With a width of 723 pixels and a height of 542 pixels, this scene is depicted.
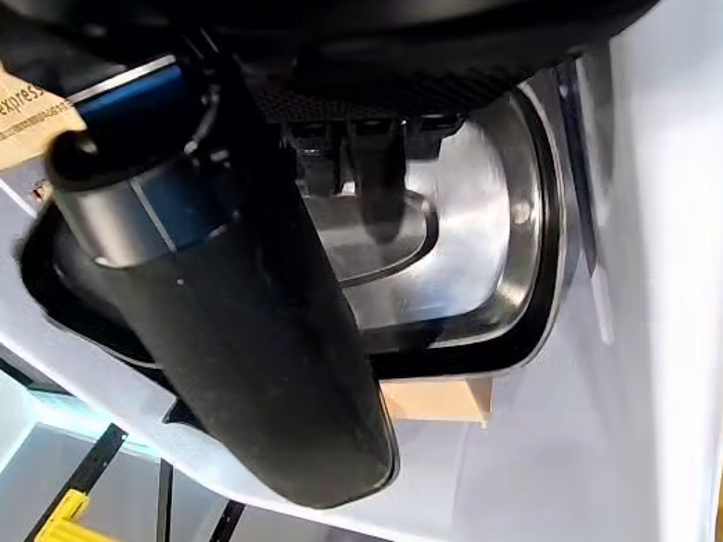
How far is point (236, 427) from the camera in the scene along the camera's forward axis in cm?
6.7

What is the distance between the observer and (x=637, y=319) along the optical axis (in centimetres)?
10.8

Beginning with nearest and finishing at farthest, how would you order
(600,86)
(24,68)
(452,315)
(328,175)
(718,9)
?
(24,68) → (718,9) → (600,86) → (328,175) → (452,315)

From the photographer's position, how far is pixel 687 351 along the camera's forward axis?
115 mm

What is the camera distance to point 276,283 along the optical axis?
57 millimetres

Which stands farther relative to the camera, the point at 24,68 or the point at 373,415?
the point at 373,415

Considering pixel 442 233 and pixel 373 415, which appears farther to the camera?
pixel 442 233

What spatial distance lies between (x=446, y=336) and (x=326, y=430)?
14.5cm

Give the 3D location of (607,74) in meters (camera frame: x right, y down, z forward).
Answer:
(0.049, -0.040, 0.088)

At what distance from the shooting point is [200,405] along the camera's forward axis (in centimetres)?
6.5

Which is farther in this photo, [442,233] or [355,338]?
[442,233]

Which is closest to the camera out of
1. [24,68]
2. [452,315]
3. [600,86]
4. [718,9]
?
[24,68]

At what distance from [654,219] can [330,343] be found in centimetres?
7.8

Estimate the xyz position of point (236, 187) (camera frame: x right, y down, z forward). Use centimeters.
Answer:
(-1.6, -1.0, 5.1)

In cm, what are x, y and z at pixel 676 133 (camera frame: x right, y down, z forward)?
(5.8, -2.5, 8.2)

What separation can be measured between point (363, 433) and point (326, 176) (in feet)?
0.29

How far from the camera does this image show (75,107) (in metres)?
0.05

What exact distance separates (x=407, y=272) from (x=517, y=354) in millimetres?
60

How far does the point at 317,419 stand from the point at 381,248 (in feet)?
0.45

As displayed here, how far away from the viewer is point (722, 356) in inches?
4.73

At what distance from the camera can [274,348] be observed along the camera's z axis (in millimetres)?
61

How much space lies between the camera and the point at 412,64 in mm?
56

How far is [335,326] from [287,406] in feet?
0.05
